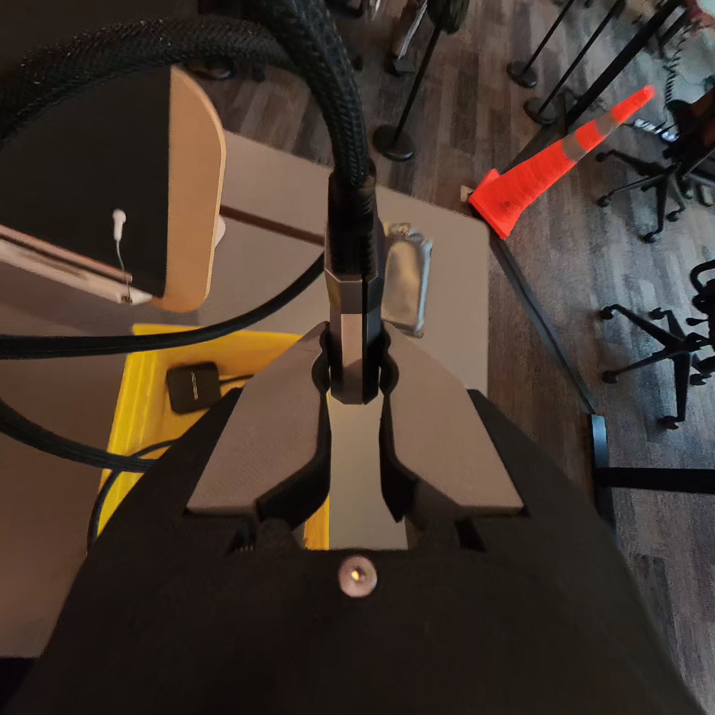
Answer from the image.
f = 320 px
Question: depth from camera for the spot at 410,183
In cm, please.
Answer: 171.4

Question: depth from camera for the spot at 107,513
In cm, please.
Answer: 30.6

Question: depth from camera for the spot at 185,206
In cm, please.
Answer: 30.8

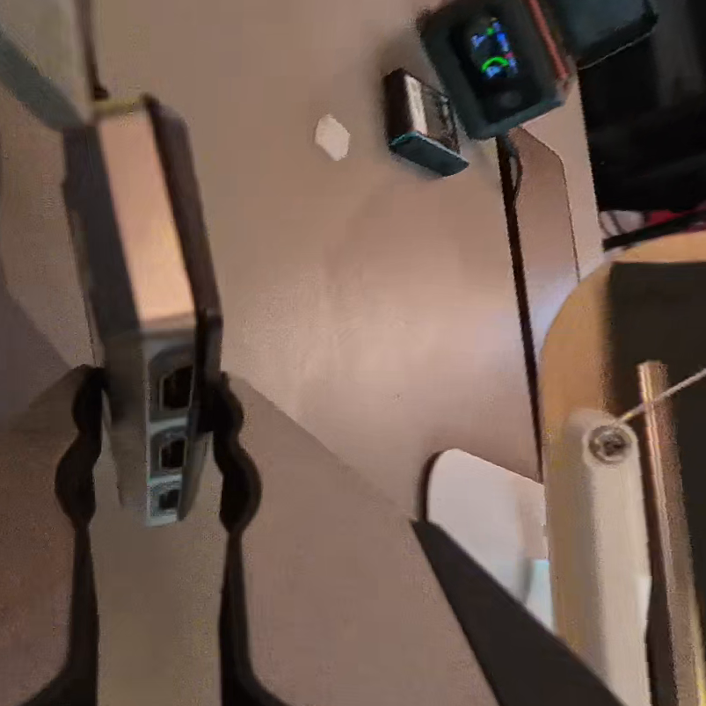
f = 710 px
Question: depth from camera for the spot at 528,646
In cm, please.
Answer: 8.2

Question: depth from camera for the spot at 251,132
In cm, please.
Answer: 28.7

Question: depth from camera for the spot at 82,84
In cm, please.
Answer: 8.0

